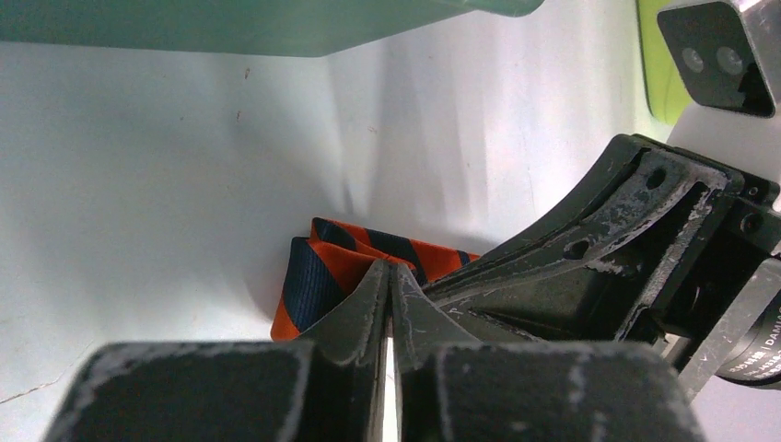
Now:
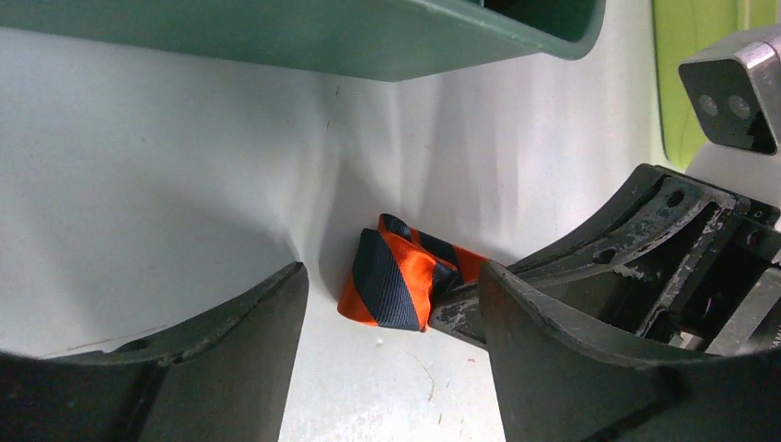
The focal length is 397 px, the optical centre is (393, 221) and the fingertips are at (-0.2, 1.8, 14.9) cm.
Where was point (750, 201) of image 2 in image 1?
[743, 176]
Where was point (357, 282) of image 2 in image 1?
[288, 302]
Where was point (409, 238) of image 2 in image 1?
[349, 243]
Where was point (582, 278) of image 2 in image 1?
[552, 276]
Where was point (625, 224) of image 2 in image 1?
[600, 209]
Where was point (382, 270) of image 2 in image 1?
[316, 286]
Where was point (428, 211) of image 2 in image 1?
[379, 203]
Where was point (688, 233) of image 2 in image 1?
[671, 220]
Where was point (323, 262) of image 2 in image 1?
[253, 278]
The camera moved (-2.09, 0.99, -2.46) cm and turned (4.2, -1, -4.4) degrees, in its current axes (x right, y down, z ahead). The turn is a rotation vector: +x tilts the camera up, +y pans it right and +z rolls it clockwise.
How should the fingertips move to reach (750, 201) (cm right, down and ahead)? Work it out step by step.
In image 1: (743, 176)
Lens distortion: small
Corrected for the turn = (743, 176) rotated by (-4.2, 1, 4.4) degrees = (756, 232)
Disparity in y = 232 − 201 = 31 px
Pixels from centre = 232 − 221 = 11 px
Depth = (focal length × move down − pixels from centre × move ahead) / disparity = (397 × 0.99 − 11 × (-2.46)) / 31 = (393.03 − (-27.06)) / 31 = 420.09 / 31 = 13.6 cm
Right of the camera ≈ 12.4 cm
Down from the camera ≈ -0.7 cm
From the fingertips = (right, down, depth) − fingertips = (12.4, -0.7, 13.6) − (-0.2, 1.8, 14.9) = (12.6, -2.5, -1.3) cm
Would the fingertips close on that exact spot? no
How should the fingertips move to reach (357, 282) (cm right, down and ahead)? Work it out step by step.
In image 1: (288, 302)
Lens distortion: small
Corrected for the turn = (288, 302) rotated by (-4.2, 1, 4.4) degrees = (287, 324)
Disparity in x = 287 − 357 = -70 px
Pixels from centre = 287 − 393 = -106 px
Depth = (focal length × move right − pixels from centre × move ahead) / disparity = (397 × (-2.09) − (-106) × (-2.46)) / (-70) = (-829.73 − 260.76) / (-70) = -1090.49 / (-70) = 15.6 cm
Right of the camera = (x − centre x) × depth / focal length = (357 − 393) × 15.6 / 397 = -1.4 cm
Down from the camera = (y − centre y) × depth / focal length = (282 − 221) × 15.6 / 397 = 2.4 cm
From the fingertips = (right, down, depth) − fingertips = (-1.4, 2.4, 15.6) − (-0.2, 1.8, 14.9) = (-1.2, 0.6, 0.7) cm
Would the fingertips close on that exact spot? yes
